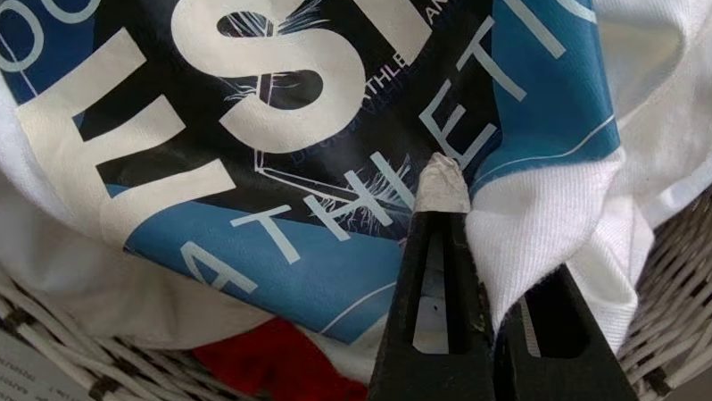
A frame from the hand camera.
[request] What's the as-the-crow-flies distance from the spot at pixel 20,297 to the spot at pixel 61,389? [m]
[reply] ~0.128 metres.
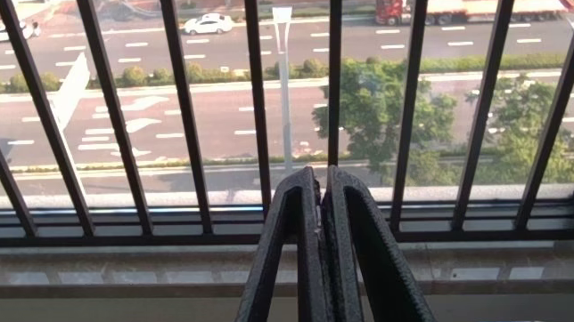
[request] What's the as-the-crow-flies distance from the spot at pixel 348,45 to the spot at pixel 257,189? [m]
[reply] ~0.356 metres.
